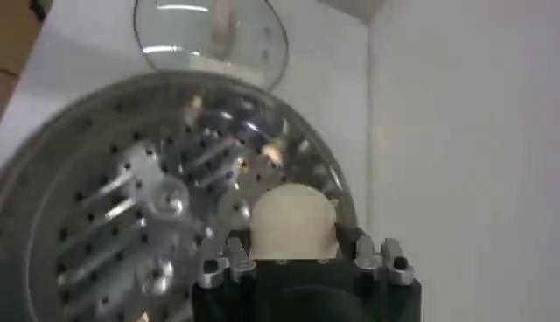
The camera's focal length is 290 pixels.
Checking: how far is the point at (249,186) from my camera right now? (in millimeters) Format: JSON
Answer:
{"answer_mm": 328}
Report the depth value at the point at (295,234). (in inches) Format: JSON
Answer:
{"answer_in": 7.2}
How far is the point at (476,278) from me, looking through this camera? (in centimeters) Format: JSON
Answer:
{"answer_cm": 36.8}
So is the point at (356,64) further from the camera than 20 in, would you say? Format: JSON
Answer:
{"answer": true}
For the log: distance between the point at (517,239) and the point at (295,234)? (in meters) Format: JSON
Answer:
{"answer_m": 0.313}
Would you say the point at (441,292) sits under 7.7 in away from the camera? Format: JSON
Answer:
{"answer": false}
